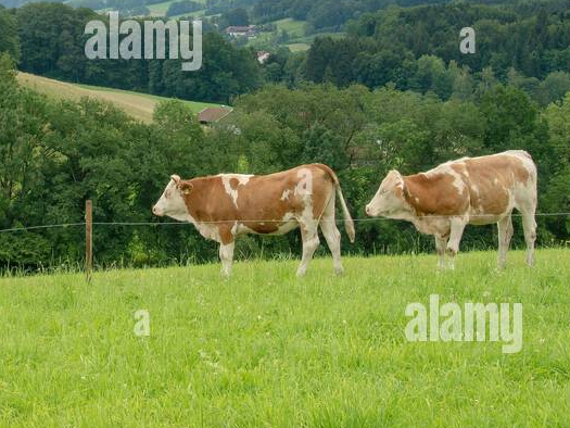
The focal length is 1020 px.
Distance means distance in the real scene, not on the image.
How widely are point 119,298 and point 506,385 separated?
6259 millimetres

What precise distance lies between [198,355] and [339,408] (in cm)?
246

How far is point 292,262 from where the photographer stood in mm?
18627

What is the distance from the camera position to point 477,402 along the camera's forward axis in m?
8.64

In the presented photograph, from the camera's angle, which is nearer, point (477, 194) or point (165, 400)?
point (165, 400)

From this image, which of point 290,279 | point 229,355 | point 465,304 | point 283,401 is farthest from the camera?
point 290,279

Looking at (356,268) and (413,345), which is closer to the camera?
(413,345)

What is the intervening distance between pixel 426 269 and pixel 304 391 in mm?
8423

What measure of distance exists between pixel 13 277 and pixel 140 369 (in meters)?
9.35

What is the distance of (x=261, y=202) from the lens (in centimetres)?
1842

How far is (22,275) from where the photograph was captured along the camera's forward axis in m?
20.1

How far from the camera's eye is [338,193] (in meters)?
19.3

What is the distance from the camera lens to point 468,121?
6410cm

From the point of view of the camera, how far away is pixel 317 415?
8.01 meters

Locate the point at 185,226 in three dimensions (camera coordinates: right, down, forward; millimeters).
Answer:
(-5693, 727, 58331)

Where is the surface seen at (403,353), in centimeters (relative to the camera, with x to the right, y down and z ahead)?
(110, 131, 1022)

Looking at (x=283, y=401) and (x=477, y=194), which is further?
(x=477, y=194)

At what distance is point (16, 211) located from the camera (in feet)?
203

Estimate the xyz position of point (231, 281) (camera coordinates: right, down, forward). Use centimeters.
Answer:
(-84, 104, 1602)

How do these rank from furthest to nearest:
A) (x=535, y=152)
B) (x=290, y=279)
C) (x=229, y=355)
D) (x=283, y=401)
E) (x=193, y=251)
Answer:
(x=535, y=152), (x=193, y=251), (x=290, y=279), (x=229, y=355), (x=283, y=401)

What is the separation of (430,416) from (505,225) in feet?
36.5

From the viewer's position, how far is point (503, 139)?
64.6 meters

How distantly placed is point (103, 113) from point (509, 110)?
25347 millimetres
